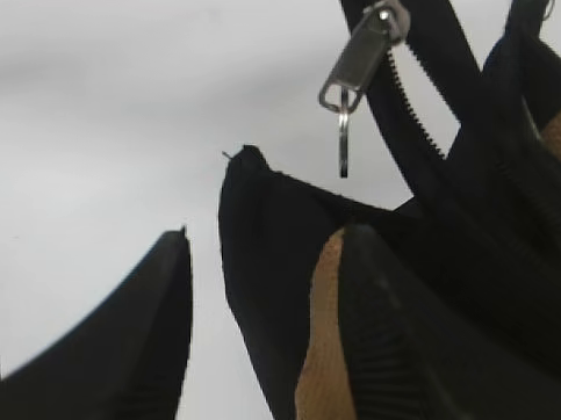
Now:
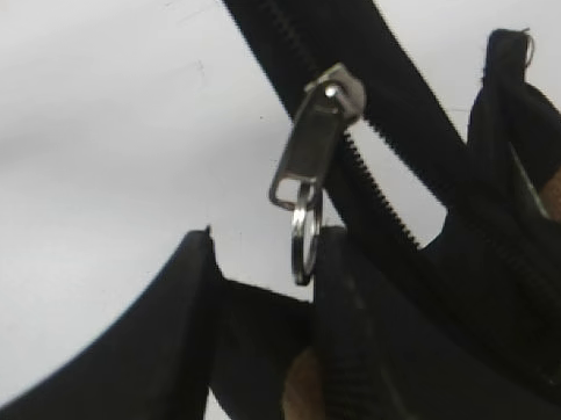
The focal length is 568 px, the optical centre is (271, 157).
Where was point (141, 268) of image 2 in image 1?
[147, 195]
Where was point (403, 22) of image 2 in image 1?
out of view
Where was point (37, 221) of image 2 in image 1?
[49, 142]
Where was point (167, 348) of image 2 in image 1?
on the gripper
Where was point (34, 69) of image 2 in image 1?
out of view
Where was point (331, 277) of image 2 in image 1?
on the gripper
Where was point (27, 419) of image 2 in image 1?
on the gripper
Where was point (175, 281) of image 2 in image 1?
on the gripper
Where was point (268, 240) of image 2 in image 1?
hidden
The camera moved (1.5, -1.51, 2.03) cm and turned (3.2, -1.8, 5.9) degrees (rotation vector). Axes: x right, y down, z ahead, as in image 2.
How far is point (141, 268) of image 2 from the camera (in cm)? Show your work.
Match in image 1: (147, 195)
Lens distortion: small
Without the rotation = (147, 195) rotated by (-3.2, 1.8, -5.9) degrees = (171, 238)
Shift in x = 171 - 141 = 30 px
Pixels from centre = 171 - 271 = -100 px
Depth = (focal length * move right - pixels from centre * move ahead) / shift = (568 * 1.5 - (-100) * 2.03) / 30 = (852 - (-203)) / 30 = 1055 / 30 = 35.2 cm
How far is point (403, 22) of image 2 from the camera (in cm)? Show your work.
Match in image 1: out of view, so can't triangulate
Depth by eye ≈ 38.6 cm
